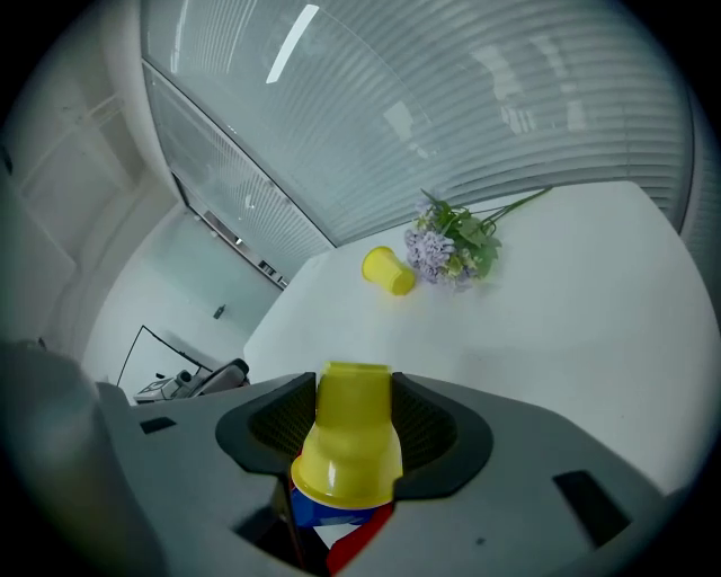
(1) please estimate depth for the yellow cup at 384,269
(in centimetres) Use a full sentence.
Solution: In camera coordinates, the yellow cup at 384,269 has a depth of 27.7 centimetres.
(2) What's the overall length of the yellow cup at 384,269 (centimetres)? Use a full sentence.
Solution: Physically, the yellow cup at 384,269 is about 9.4 centimetres in length.
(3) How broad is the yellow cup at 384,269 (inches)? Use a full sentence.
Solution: The estimated width of the yellow cup at 384,269 is 2.0 inches.
